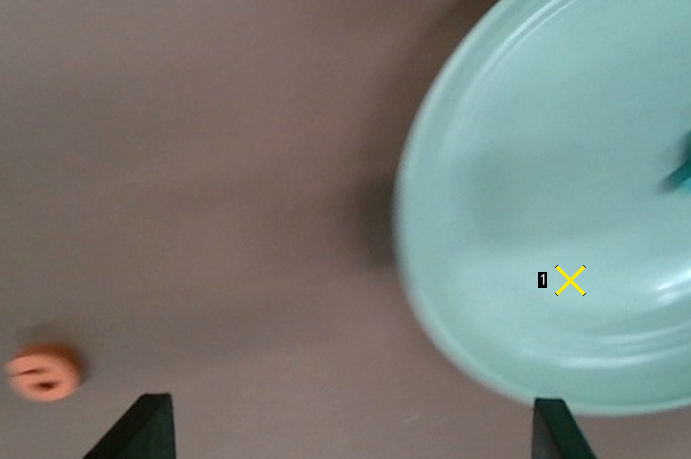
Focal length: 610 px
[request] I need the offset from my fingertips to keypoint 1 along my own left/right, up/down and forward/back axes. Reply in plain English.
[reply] 3.2 inches to the right, 0.5 inches up and 3.5 inches forward, gripper frame.
